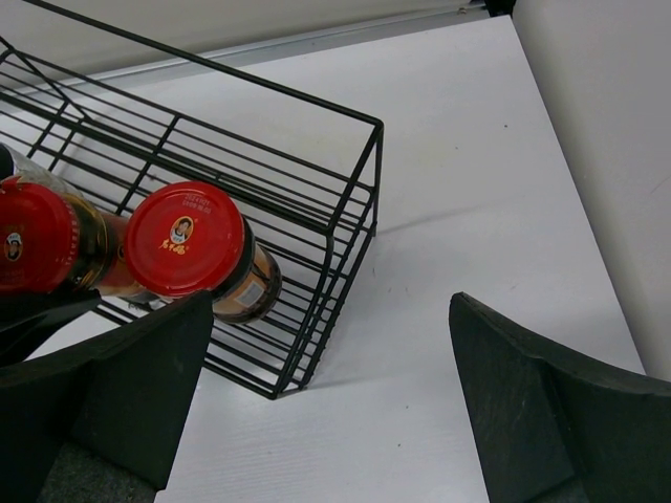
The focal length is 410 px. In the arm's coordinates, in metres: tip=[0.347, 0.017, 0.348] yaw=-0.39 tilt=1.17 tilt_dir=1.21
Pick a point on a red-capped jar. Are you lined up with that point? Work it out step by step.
Red-capped jar: at (64, 245)
Spot straight below the gripper: (362, 352)
Offset right in the picture ~ -0.147 m
Offset up in the picture ~ 0.040 m
Picture right, in the arm's axes = (cos(yaw), sin(yaw)) = (cos(-0.39), sin(-0.39)) = (0.925, -0.380)
Picture up, in the arm's axes = (-sin(yaw), cos(yaw)) = (0.380, 0.925)
Move = offset right * picture right + offset up * picture up = -0.147 * (0.925, -0.380) + 0.040 * (0.380, 0.925) = (-0.121, 0.093) m
New position = tip + move = (0.347, 0.017) + (-0.121, 0.093) = (0.226, 0.110) m
Length of the move = sqrt((-0.121)**2 + 0.093**2) = 0.153 m
Lined up (within 0.02 m)? 0.153 >= 0.02, so no
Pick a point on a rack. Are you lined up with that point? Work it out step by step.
Rack: at (117, 144)
Spot straight below the gripper: (362, 352)
Offset right in the picture ~ -0.161 m
Offset up in the picture ~ 0.128 m
Picture right, in the arm's axes = (cos(yaw), sin(yaw)) = (cos(-0.39), sin(-0.39)) = (0.925, -0.380)
Picture up, in the arm's axes = (-sin(yaw), cos(yaw)) = (0.380, 0.925)
Move = offset right * picture right + offset up * picture up = -0.161 * (0.925, -0.380) + 0.128 * (0.380, 0.925) = (-0.100, 0.180) m
New position = tip + move = (0.347, 0.017) + (-0.100, 0.180) = (0.247, 0.197) m
Length of the move = sqrt((-0.100)**2 + 0.180**2) = 0.206 m
Lined up (within 0.02 m)? 0.206 >= 0.02, so no
